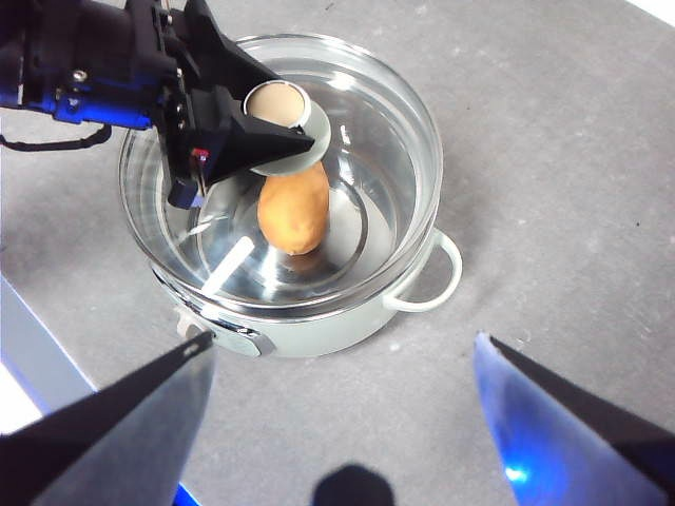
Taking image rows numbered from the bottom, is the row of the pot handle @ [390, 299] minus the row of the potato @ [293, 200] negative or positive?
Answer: negative
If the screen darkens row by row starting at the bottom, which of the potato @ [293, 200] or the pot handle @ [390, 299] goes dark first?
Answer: the pot handle
